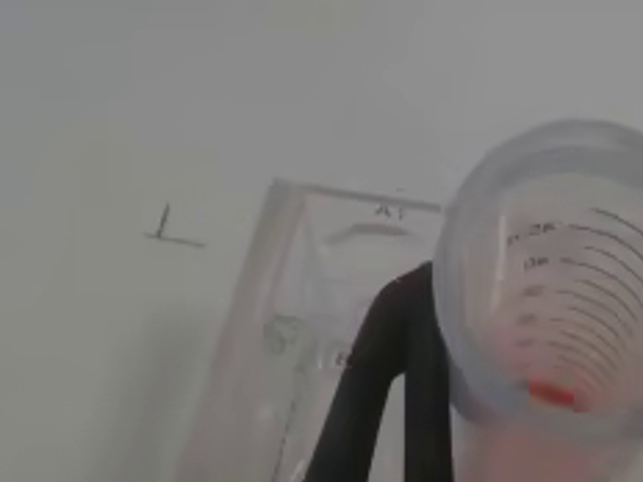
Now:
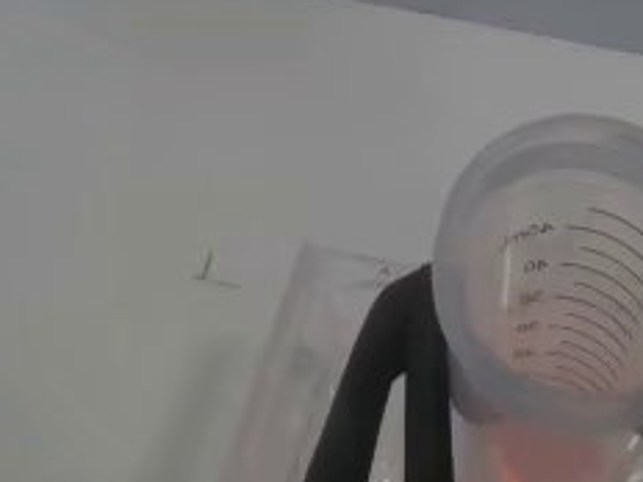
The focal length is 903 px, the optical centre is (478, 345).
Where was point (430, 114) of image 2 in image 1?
[425, 38]
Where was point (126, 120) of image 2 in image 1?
[60, 53]
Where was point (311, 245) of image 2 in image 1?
[287, 193]
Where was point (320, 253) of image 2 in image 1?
[297, 203]
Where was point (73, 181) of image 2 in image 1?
out of view
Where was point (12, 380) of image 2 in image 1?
out of view
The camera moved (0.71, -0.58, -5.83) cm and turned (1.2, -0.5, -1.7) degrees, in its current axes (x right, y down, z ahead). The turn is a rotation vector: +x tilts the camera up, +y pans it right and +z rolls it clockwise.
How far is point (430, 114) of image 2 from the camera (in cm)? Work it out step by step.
Same point in image 1: (425, 38)
Lens distortion: small
Without the rotation = (425, 38) rotated by (-1.2, 0.5, 1.7) degrees = (442, 58)
Parallax in y = 58 - 114 = -56 px
Pixels from centre = 58 - 345 = -287 px
Depth = (focal length * move down - pixels from centre * move ahead) / parallax = (903 * (-0.58) - (-287) * (-5.83)) / (-56) = (-523.74 - 1673.21) / (-56) = -2196.95 / (-56) = 39.2 cm
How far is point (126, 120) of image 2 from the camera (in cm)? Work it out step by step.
Same point in image 1: (60, 53)
Lens distortion: small
Without the rotation = (60, 53) rotated by (-1.2, 0.5, 1.7) degrees = (81, 63)
Parallax in y = 63 - 120 = -57 px
Pixels from centre = 63 - 345 = -282 px
Depth = (focal length * move down - pixels from centre * move ahead) / parallax = (903 * (-0.58) - (-282) * (-5.83)) / (-57) = (-523.74 - 1644.06) / (-57) = -2167.8 / (-57) = 38.0 cm
